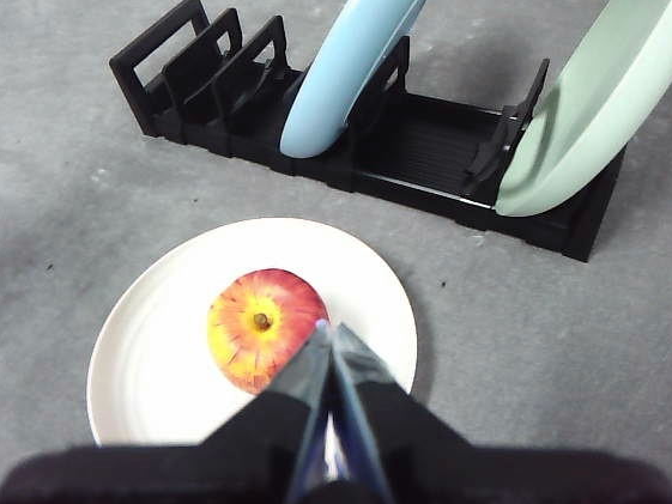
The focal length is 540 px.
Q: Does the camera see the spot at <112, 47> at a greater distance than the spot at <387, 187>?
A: Yes.
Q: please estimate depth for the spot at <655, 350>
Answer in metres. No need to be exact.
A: 0.32
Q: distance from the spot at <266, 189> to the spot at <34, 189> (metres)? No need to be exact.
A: 0.21
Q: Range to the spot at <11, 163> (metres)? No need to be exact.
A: 0.50
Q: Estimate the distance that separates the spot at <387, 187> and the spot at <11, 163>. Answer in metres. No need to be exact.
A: 0.36
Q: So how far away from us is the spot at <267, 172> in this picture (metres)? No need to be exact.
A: 0.46
